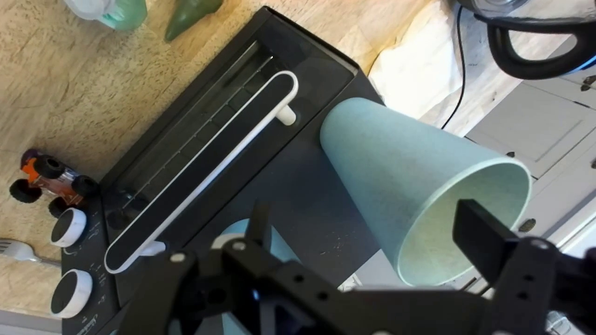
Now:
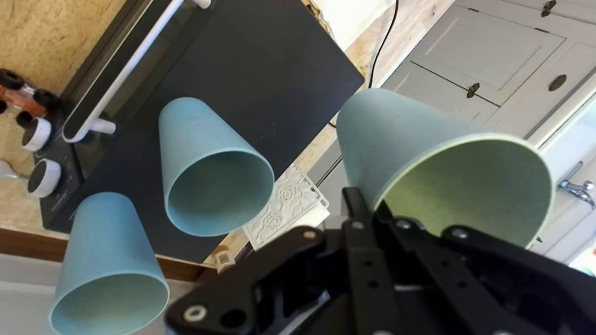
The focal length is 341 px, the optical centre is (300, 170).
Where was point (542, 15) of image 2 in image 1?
[581, 89]
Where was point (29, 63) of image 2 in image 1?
[73, 145]
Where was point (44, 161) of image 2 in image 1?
[74, 272]
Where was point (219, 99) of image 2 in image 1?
[287, 218]
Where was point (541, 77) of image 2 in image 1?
[583, 153]
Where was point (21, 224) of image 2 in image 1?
[33, 308]
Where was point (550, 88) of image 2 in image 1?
[593, 165]
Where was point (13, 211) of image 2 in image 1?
[27, 294]
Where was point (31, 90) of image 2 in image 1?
[70, 176]
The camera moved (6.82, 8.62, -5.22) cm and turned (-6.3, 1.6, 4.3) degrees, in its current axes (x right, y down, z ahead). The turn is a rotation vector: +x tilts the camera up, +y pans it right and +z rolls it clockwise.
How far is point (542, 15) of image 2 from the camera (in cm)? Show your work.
Same point in image 1: (581, 89)
Lens distortion: small
Without the rotation = (581, 89) rotated by (6.3, -1.6, -4.3) degrees = (567, 29)
Disparity in x = 567 - 542 = 25 px
Pixels from centre = 567 - 300 = 267 px
Depth = (focal length * move right - pixels from centre * move ahead) / disparity = (341 * 6.82 - 267 * (-5.22)) / 25 = (2325.62 - (-1393.74)) / 25 = 3719.36 / 25 = 148.8 cm
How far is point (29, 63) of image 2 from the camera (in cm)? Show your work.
Same point in image 1: (73, 145)
Lens distortion: small
Without the rotation = (73, 145) rotated by (6.3, -1.6, -4.3) degrees = (54, 124)
Disparity in y = 124 - 63 = 61 px
Pixels from centre = 124 - 170 = -46 px
Depth = (focal length * move down - pixels from centre * move ahead) / disparity = (341 * 8.62 - (-46) * (-5.22)) / 61 = (2939.42 - 240.12) / 61 = 2699.3 / 61 = 44.3 cm
